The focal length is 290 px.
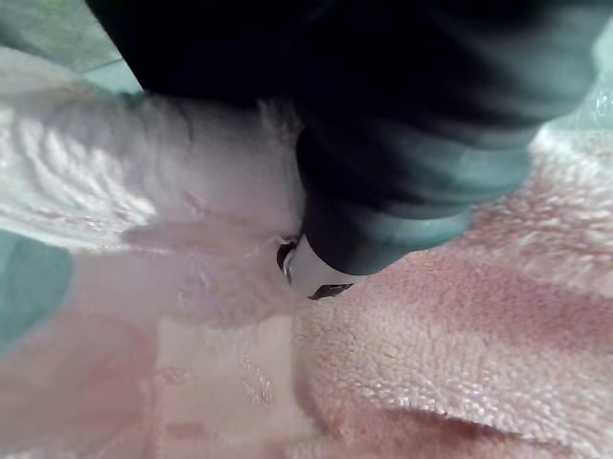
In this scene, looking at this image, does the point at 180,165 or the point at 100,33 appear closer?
the point at 180,165

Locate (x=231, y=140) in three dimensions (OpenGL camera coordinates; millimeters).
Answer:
(-27, 32, -93)

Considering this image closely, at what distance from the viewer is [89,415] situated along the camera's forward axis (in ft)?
0.425

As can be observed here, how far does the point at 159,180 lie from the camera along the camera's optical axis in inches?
3.79

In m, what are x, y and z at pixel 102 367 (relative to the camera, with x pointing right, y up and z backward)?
(-0.100, -0.061, -0.136)

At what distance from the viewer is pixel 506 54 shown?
0.130 ft

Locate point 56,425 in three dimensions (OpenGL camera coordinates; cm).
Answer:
(-11.5, -8.3, -12.6)

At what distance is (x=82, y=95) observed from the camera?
9.7cm

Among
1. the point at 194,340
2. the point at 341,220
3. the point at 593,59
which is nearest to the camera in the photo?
the point at 593,59

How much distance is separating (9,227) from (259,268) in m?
0.096

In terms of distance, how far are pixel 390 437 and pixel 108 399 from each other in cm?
12.5

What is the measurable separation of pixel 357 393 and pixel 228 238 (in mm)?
86

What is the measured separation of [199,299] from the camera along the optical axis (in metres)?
0.137

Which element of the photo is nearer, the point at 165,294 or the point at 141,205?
the point at 141,205

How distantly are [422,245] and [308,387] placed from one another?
91 millimetres

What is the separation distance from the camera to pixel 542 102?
44mm

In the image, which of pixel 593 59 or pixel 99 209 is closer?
pixel 593 59

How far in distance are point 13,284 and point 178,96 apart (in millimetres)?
137

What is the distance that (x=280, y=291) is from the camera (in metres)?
0.135

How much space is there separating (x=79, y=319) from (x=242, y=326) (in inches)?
3.25

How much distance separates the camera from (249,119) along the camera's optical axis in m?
0.091

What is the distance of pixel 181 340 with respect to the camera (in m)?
0.136

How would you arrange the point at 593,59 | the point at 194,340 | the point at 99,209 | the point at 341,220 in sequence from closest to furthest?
the point at 593,59
the point at 341,220
the point at 99,209
the point at 194,340
